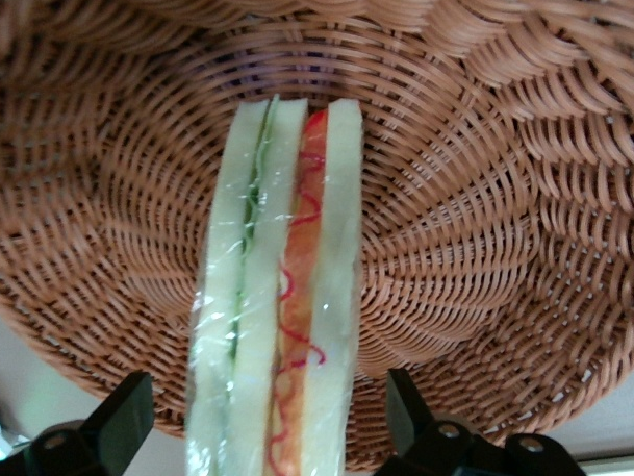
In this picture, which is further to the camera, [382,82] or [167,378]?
[167,378]

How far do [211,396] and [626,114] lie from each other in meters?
0.15

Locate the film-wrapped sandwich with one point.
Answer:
[277, 306]

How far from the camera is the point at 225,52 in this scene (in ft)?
0.49

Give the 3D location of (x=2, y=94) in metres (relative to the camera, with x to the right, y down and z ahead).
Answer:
(-0.102, -0.047, 0.133)

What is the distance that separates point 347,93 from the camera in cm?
15.3

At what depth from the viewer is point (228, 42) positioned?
0.15 metres

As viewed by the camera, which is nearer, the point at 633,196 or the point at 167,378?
the point at 633,196

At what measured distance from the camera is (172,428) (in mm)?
245

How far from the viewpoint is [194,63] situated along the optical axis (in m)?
0.15

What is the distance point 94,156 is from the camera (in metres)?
0.19

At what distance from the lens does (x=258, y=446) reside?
0.406ft

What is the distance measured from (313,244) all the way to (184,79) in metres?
0.09

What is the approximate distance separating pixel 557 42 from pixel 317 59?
77mm

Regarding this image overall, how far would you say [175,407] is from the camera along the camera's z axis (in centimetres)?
24.8

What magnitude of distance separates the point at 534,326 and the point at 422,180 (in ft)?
0.32

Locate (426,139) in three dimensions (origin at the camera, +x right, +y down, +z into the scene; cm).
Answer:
(4.4, -3.9, 16.2)

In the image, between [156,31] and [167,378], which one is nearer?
[156,31]
